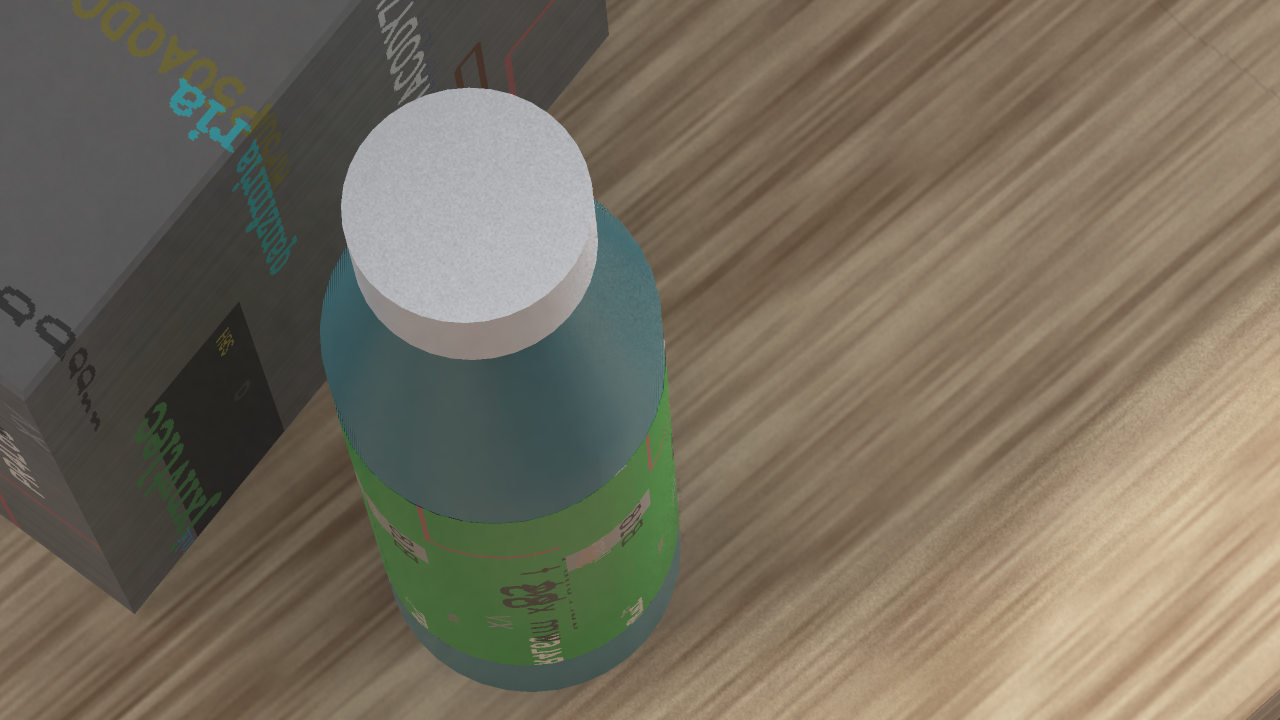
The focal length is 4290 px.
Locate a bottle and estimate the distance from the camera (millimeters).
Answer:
[503, 393], 526 millimeters

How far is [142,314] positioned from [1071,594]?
0.15 m

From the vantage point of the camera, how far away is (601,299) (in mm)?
529

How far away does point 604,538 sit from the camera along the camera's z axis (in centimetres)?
57.6

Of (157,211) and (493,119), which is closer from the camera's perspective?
(493,119)

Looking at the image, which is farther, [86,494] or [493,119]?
[86,494]

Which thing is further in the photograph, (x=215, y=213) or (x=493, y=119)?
(x=215, y=213)

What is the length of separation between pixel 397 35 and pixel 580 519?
7.3 cm

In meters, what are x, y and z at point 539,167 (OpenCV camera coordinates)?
(-0.012, -0.023, 0.510)

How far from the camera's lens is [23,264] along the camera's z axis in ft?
1.81

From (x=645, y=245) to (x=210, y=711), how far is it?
97 millimetres

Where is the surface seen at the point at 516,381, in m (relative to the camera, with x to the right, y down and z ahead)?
(-0.015, 0.003, 0.525)

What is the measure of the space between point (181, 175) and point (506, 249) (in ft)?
0.22

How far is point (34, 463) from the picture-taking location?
1.914ft

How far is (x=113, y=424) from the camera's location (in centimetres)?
58.1

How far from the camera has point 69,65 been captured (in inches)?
22.11

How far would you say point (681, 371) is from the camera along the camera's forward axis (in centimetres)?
65.0

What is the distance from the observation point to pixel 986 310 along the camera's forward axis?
2.137 ft
